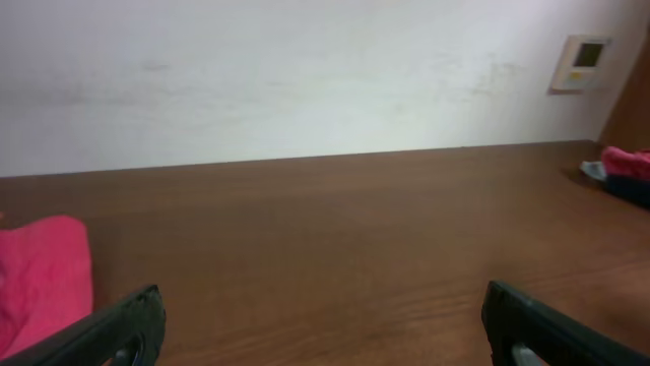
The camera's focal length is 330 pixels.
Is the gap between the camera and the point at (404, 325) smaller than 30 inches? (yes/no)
yes
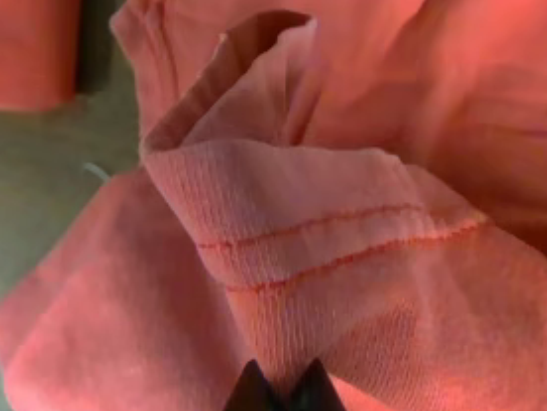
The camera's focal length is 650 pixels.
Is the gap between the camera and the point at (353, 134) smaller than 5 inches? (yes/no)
no
